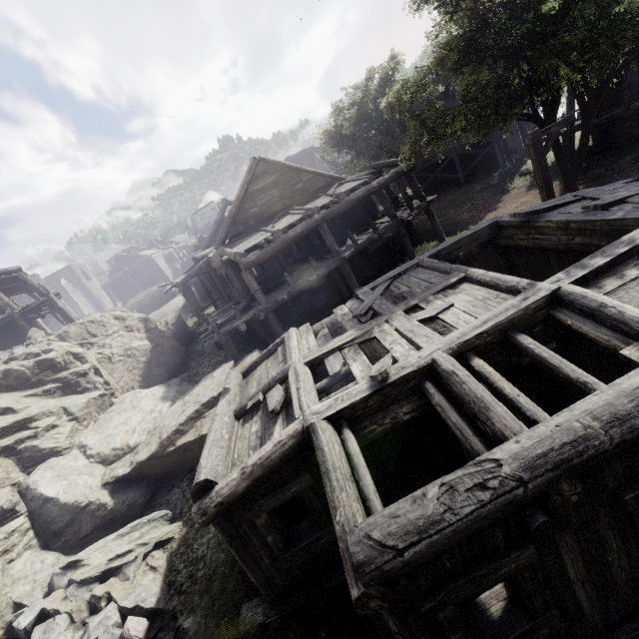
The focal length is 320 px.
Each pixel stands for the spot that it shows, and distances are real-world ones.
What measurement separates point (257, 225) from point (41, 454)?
1294 cm

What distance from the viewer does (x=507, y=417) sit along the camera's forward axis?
12.5ft

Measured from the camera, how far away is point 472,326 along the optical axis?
5227mm

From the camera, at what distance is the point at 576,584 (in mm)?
3623

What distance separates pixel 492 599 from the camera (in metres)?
3.95

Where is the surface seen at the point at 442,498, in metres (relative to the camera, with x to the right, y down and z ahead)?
(1.25, 1.81, 3.23)

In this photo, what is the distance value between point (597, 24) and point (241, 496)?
17.4 metres

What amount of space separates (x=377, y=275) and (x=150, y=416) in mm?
13850

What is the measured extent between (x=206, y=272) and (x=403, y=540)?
2115 centimetres

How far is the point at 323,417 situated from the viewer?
5.08m

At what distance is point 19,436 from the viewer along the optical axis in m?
10.9

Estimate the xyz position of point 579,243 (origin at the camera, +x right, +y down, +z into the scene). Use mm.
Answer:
(5660, -1662, 6953)

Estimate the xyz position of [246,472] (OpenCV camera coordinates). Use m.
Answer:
(-1.21, 2.53, 5.27)

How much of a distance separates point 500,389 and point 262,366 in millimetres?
6256

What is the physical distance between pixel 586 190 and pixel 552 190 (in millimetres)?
1433

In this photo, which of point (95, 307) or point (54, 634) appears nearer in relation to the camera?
point (54, 634)

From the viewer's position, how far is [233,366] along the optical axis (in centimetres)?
1286

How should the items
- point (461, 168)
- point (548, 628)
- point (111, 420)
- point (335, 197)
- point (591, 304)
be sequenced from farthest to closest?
point (461, 168)
point (335, 197)
point (111, 420)
point (591, 304)
point (548, 628)

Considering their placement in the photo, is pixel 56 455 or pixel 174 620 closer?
pixel 174 620

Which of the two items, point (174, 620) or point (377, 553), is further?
point (174, 620)

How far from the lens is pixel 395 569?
3.10 meters

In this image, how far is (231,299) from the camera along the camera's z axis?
20.4 metres

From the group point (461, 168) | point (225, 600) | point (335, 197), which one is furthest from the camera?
point (461, 168)
